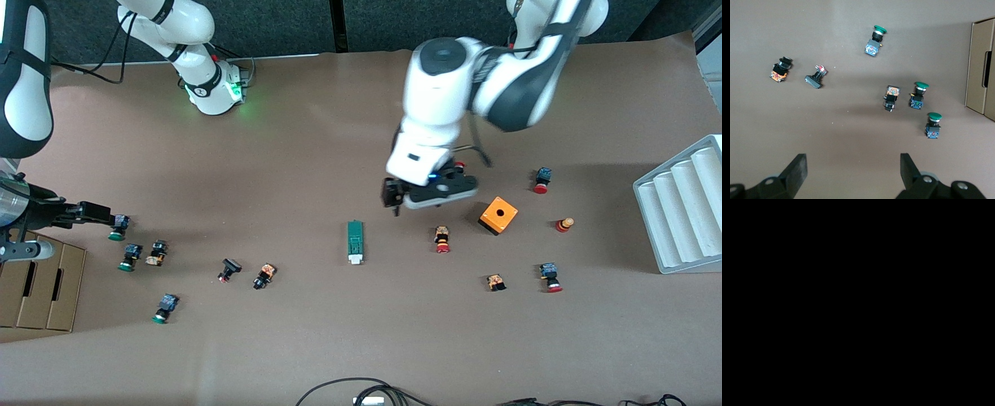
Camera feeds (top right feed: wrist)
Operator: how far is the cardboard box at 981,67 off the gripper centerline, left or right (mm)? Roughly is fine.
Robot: 319 millimetres right.
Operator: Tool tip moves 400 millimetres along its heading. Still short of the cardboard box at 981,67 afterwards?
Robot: No.
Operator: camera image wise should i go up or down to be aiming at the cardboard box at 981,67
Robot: Up.
